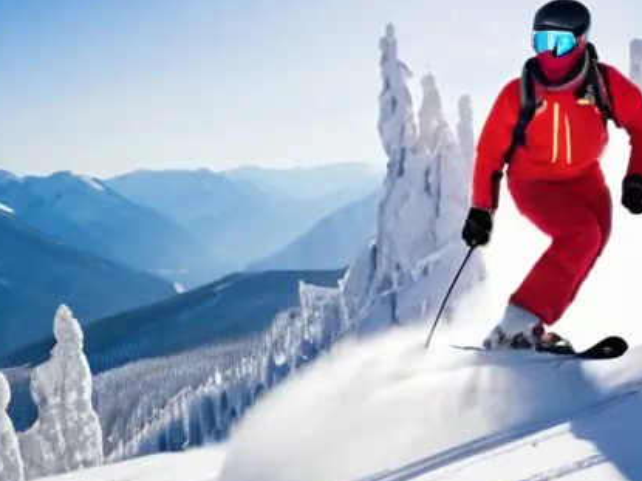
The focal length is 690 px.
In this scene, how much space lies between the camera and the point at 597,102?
16.3ft

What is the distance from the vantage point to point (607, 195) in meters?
5.29

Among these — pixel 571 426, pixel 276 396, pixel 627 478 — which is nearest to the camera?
pixel 627 478

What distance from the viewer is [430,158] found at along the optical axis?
3974cm

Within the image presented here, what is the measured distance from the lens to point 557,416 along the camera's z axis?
13.9 feet

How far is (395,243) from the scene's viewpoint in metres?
40.7

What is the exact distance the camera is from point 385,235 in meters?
41.2

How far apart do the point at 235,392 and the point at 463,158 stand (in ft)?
89.6

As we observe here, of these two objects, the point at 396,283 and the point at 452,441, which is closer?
the point at 452,441

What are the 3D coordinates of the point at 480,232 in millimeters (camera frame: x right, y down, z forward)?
(1201, -56, 5179)

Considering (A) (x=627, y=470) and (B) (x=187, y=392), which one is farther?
(B) (x=187, y=392)

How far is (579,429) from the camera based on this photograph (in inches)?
146

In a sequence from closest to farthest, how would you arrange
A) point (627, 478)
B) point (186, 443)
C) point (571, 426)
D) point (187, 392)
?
point (627, 478) → point (571, 426) → point (186, 443) → point (187, 392)

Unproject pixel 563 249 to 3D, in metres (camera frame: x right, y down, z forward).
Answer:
(1.77, 0.07, 5.00)

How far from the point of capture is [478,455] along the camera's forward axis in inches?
152

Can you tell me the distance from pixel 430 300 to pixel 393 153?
34.3 ft

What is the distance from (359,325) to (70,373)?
16.3 metres

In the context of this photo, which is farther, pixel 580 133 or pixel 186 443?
pixel 186 443

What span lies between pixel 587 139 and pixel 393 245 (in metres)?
35.9

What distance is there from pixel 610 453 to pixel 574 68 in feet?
9.09

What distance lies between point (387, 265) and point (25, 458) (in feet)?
72.8

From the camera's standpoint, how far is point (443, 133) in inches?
1583

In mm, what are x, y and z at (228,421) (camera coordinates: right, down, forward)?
(-7135, 13980, 52881)
